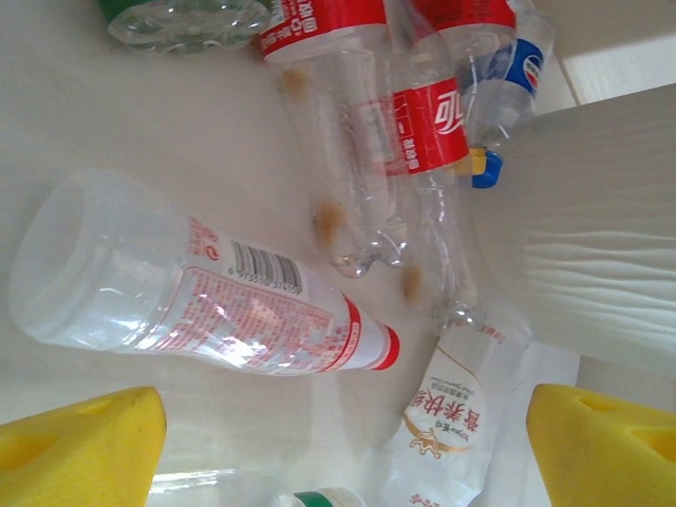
is the bottle seen at (x=158, y=25) more right than the gripper fingers
no
Would moving the gripper 50 centimetres in its pointing direction leave it still before the blue cap?
no
What lateral offset do the fingertips have to make up to be aligned with the blue cap? Write numbers in words.
eleven centimetres to the right
How far must I push the gripper forward so the fingertips line up with the bottle seen at (x=158, y=25)? Write numbers in words.
nine centimetres
